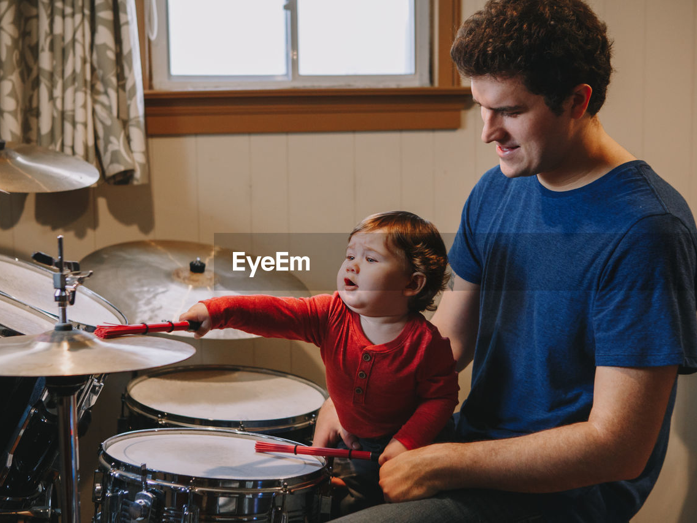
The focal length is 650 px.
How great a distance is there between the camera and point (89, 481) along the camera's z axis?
70.7 inches

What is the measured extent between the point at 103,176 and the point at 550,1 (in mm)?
1192

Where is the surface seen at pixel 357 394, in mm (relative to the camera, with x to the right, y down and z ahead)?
(15, 214, 1043)

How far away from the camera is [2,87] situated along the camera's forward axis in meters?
1.58

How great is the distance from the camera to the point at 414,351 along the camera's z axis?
1.05 meters

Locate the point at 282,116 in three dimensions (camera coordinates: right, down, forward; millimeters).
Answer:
(-181, -398, 1776)

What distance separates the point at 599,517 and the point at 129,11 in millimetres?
1507

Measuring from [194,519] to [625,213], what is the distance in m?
0.72

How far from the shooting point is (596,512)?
95cm

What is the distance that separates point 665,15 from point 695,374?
105cm

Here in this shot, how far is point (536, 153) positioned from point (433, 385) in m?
0.39

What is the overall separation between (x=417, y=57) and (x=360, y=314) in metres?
1.07

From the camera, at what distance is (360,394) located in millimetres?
1041

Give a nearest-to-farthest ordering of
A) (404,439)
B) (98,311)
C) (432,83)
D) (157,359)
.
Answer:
(157,359), (404,439), (98,311), (432,83)

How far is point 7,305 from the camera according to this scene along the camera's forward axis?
112cm

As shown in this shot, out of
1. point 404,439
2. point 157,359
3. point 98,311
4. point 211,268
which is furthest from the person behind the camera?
point 211,268

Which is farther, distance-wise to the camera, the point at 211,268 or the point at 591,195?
the point at 211,268

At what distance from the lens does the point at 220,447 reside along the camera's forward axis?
1.06 meters

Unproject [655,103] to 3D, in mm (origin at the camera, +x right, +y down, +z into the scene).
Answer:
(880, -455, 1883)

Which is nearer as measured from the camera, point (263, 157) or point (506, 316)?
point (506, 316)

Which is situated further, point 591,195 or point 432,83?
point 432,83

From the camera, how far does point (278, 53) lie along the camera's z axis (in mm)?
1855

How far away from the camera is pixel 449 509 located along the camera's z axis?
0.90 meters
